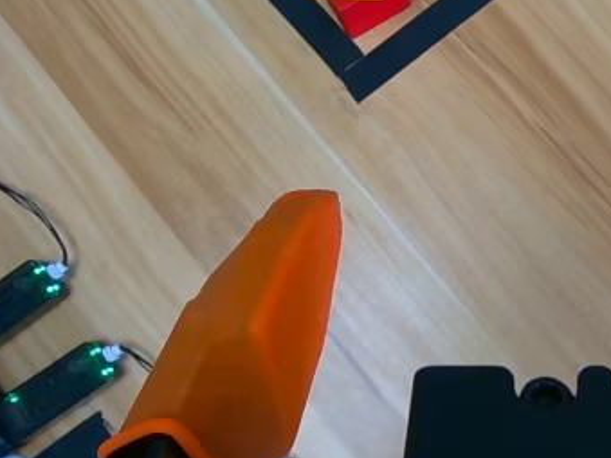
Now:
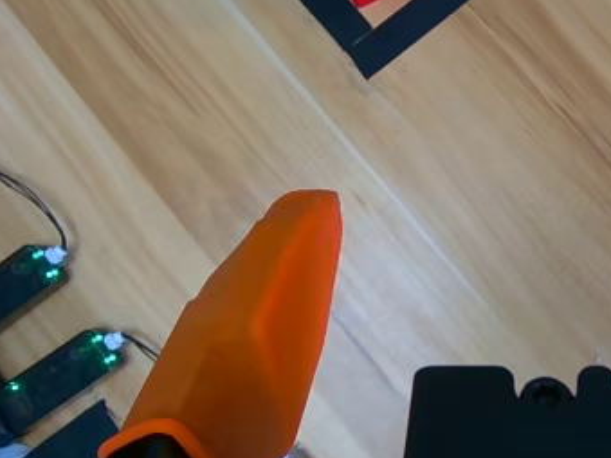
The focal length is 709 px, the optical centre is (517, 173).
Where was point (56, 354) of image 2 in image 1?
[55, 366]
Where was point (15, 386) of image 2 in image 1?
[14, 398]
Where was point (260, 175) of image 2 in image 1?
[255, 193]
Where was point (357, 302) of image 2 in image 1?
[348, 314]
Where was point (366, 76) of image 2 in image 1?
[357, 100]
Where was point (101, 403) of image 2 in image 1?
[98, 414]
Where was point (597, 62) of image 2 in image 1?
[576, 86]
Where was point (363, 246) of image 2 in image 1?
[353, 261]
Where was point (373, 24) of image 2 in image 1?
[365, 50]
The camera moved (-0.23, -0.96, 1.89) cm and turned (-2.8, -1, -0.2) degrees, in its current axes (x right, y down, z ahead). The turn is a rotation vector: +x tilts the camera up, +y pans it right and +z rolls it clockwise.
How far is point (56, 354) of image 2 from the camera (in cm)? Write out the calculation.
Match in image 1: (55, 366)
Lens distortion: too large to triangulate
Depth ≈ 33.5 cm
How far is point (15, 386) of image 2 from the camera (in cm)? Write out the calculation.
Match in image 1: (14, 398)
Lens distortion: too large to triangulate
Depth ≈ 33.3 cm
